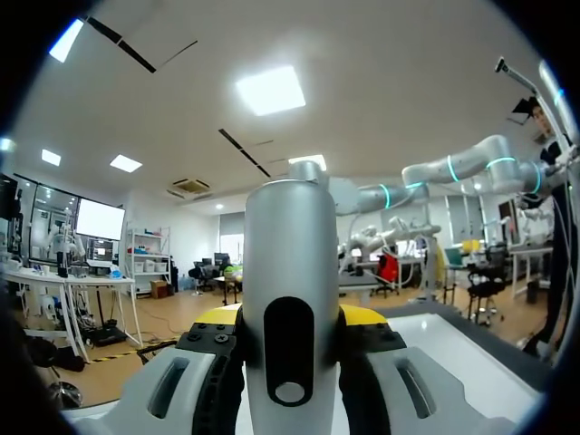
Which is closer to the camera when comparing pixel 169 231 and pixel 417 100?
pixel 417 100

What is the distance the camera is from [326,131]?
96.54 inches

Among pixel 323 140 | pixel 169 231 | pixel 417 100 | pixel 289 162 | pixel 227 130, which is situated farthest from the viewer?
pixel 169 231

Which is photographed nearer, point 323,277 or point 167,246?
point 323,277

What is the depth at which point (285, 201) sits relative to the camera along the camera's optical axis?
88 mm

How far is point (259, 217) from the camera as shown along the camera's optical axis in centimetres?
9.0

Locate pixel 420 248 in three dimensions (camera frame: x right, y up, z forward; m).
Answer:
(2.804, -0.544, 3.580)

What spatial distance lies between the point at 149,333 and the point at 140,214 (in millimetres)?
3291

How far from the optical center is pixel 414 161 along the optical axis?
306.5 centimetres

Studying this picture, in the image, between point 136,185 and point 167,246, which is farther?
point 167,246

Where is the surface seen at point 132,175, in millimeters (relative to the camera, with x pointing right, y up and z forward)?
(-3409, 1033, 2872)

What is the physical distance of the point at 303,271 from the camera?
0.080 m

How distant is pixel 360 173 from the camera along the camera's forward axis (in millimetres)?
3746

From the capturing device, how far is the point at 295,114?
6.868 feet

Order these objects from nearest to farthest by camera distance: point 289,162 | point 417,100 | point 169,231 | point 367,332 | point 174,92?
point 367,332, point 174,92, point 417,100, point 289,162, point 169,231

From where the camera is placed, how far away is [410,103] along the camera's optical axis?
1.692 metres

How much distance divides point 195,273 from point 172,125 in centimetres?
369.7

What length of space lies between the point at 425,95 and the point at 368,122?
0.917 meters

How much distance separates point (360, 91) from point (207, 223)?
5438 millimetres

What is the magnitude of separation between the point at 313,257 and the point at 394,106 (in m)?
2.573

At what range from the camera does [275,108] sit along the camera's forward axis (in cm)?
185.9

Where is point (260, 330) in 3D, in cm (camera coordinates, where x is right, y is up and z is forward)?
(-1.5, -4.7, 7.5)

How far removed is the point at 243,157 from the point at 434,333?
324.6 cm
